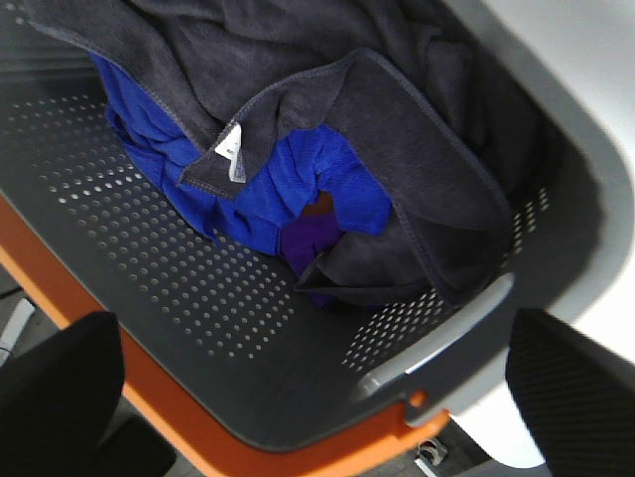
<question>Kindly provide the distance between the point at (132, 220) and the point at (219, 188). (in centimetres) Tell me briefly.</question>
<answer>8.2 centimeters</answer>
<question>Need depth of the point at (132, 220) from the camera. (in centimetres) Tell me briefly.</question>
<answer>36.3 centimeters or so.</answer>
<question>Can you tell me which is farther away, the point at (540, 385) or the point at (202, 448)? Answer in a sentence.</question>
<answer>The point at (202, 448), it's more distant.</answer>
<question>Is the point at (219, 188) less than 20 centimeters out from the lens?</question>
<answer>no</answer>
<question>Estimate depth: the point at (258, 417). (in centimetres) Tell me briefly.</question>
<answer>Estimated at 28.7 centimeters.</answer>
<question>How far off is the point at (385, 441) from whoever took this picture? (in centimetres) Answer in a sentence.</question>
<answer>It's 21.3 centimeters away.</answer>
